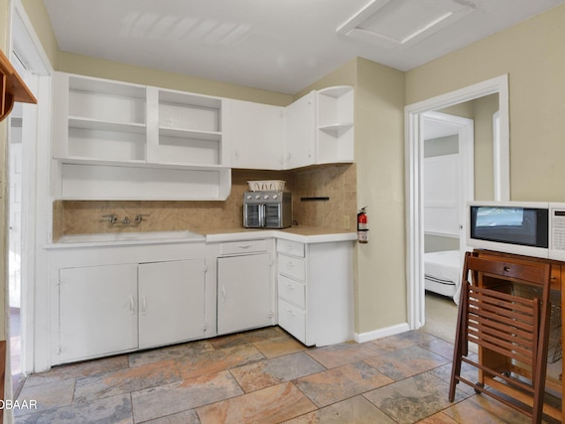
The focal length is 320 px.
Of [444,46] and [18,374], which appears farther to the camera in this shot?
[444,46]

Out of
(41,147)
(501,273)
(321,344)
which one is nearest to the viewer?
(501,273)

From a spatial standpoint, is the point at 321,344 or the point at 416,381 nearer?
the point at 416,381

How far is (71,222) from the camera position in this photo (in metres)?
2.77

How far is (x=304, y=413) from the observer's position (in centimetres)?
183

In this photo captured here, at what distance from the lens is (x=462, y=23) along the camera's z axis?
2.27 meters

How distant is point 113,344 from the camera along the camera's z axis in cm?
242

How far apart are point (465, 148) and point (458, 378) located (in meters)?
2.89

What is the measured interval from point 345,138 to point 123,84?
1.95 metres

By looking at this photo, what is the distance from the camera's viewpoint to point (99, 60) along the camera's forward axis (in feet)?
9.08

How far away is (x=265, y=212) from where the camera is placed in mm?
3213

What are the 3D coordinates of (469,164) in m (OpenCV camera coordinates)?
(2.24, -0.57, 3.95)

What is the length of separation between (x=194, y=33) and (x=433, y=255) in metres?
3.80

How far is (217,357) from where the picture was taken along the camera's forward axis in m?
2.46

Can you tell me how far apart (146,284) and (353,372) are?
1684 millimetres

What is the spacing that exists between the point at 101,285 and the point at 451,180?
4497mm

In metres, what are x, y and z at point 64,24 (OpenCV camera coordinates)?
(-1.55, -1.33, 2.24)

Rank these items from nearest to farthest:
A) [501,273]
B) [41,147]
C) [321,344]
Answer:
[501,273]
[41,147]
[321,344]

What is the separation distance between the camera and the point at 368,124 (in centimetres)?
286

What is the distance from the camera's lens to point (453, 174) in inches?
182

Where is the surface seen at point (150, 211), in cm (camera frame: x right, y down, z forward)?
(-128, -1, 309)

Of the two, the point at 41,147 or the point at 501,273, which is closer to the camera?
the point at 501,273

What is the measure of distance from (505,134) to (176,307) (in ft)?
9.11
